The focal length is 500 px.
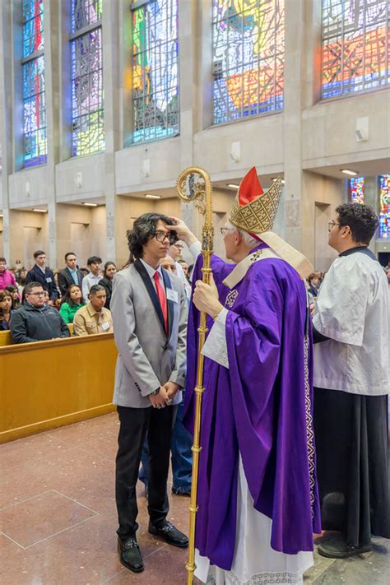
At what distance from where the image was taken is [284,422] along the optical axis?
82.0 inches

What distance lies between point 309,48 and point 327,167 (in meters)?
2.90

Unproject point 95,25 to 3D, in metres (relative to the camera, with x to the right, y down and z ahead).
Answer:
(-3.49, -9.39, 17.45)

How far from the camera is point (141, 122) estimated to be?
16.5 meters

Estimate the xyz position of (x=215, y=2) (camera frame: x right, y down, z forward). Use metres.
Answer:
(0.60, -8.25, 14.07)

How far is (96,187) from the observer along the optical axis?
696 inches

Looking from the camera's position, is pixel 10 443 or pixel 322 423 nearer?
pixel 322 423

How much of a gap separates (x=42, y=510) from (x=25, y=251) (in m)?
20.9

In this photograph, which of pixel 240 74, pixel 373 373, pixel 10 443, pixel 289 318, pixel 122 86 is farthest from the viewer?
pixel 122 86

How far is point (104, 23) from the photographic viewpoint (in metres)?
16.2

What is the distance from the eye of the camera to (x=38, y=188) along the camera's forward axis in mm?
20219

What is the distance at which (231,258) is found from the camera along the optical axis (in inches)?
91.0

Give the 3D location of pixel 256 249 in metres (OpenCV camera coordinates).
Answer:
(0.28, -0.19, 2.25)

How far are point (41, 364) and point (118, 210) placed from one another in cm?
1260

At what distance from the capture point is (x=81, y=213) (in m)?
20.5

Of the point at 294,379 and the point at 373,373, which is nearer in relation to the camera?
the point at 294,379

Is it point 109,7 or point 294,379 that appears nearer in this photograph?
point 294,379

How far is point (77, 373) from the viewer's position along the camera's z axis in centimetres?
516

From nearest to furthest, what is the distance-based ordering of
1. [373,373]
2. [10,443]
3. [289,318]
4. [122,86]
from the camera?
1. [289,318]
2. [373,373]
3. [10,443]
4. [122,86]

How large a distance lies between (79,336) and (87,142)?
14.9 meters

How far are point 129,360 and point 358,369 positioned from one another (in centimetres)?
128

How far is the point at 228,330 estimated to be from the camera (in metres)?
2.05

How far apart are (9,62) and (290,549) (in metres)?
22.8
